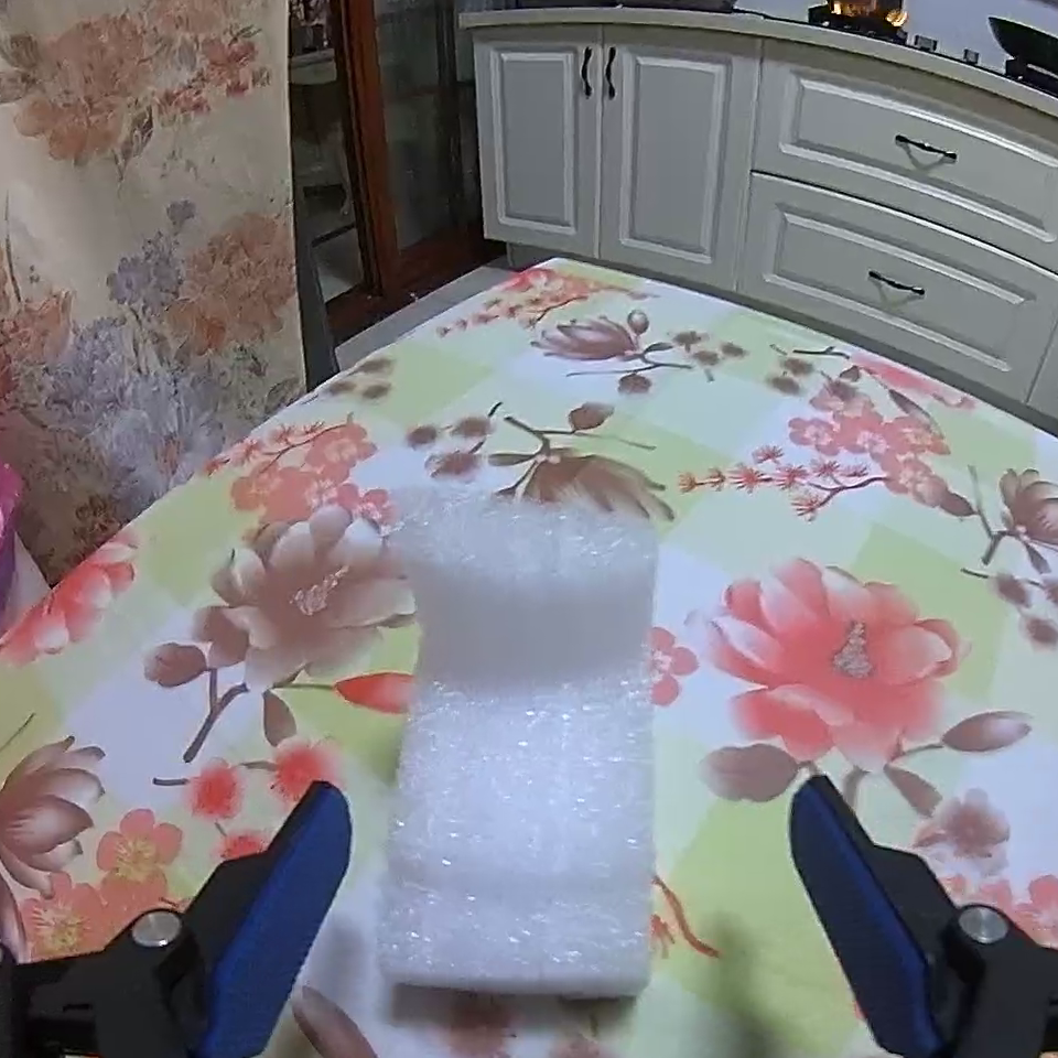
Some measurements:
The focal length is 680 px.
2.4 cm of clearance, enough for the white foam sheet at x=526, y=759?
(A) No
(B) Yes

(A) No

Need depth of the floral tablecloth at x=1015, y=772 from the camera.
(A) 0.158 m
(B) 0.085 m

(A) 0.158 m

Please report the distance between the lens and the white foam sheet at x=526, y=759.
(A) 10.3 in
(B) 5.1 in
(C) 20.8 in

(B) 5.1 in

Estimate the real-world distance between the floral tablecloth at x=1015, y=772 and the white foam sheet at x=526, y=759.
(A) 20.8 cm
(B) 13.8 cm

(B) 13.8 cm

